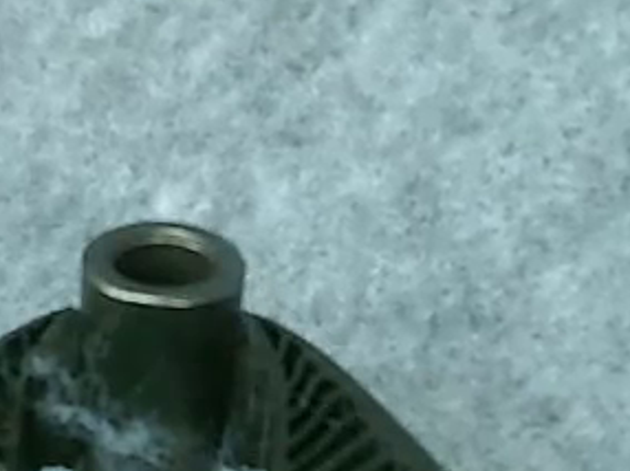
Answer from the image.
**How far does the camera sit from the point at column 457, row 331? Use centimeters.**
Somewhere near 14.5cm.

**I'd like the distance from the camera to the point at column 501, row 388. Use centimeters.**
14.5cm or so.

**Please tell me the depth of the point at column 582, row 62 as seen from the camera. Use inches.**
Depth: 5.4in.

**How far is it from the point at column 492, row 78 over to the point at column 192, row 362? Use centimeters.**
Looks like 6.2cm.

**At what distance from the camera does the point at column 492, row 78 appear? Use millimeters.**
140mm, roughly.

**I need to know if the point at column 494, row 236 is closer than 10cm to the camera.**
Nope.

